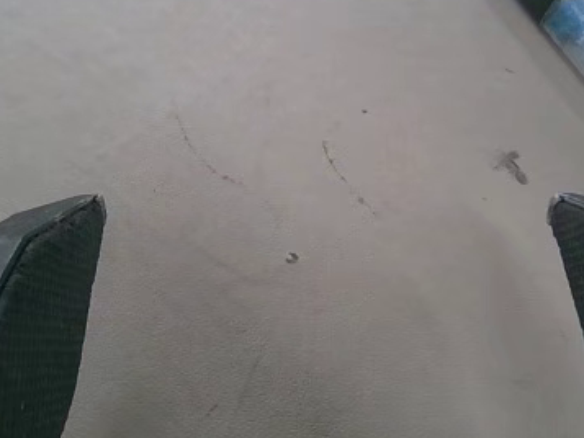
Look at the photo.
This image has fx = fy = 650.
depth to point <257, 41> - 15.8 cm.
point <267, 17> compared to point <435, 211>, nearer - Point <435, 211>.
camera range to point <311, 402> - 11.4 cm.
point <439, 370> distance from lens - 11.8 cm.
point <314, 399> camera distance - 11.5 cm.
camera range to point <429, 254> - 13.1 cm.
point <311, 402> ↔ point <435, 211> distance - 4.8 cm.
